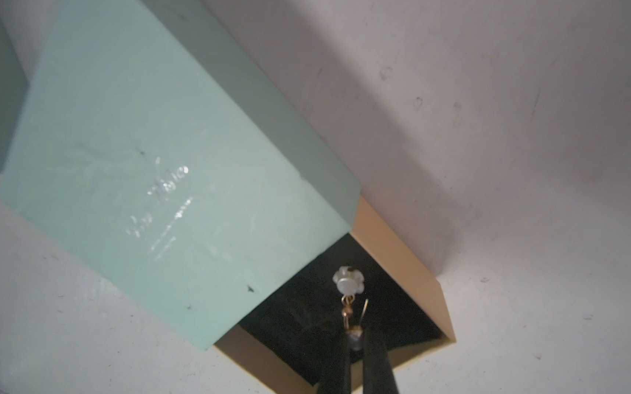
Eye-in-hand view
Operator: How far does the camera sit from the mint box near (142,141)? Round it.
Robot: around 8 cm
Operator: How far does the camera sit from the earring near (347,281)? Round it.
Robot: around 10 cm
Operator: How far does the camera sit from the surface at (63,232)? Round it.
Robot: around 10 cm
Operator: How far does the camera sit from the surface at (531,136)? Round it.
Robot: around 9 cm
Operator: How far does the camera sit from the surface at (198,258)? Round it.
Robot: around 9 cm
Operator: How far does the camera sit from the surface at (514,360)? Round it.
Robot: around 13 cm
